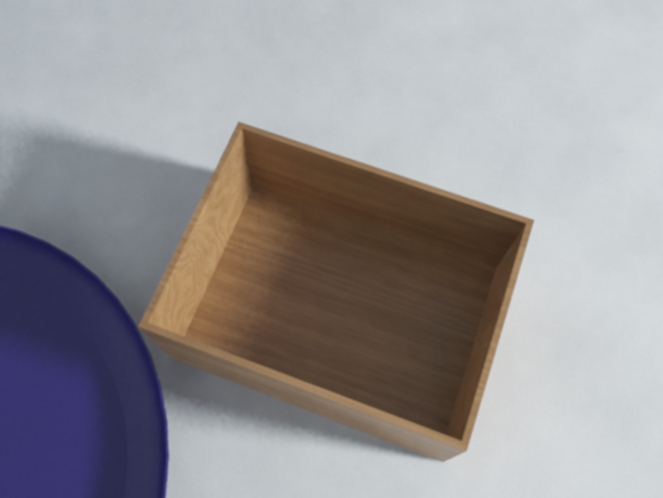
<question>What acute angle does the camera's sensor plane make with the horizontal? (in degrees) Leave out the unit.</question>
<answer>21</answer>
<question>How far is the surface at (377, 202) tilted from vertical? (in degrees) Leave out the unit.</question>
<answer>0</answer>
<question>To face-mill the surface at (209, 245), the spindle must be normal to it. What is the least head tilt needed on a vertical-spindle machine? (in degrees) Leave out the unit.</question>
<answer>90</answer>
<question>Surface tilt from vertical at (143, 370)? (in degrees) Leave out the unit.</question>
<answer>53</answer>
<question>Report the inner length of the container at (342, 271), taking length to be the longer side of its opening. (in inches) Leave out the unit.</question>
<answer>5.1</answer>
